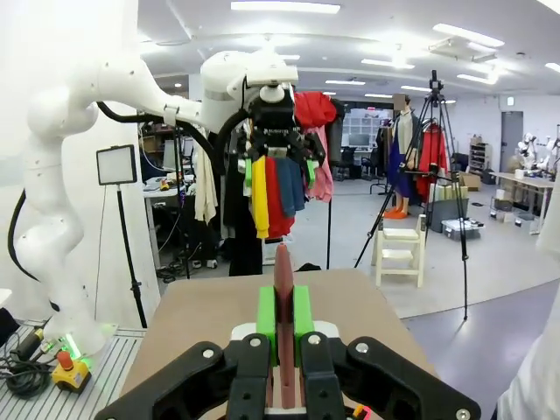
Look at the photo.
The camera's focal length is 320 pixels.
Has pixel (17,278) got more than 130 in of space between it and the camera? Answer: nope
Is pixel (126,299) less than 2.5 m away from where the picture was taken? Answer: yep
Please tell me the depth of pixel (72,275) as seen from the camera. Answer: Looks like 706 mm.
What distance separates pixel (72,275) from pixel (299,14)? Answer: Close to 3543 mm.
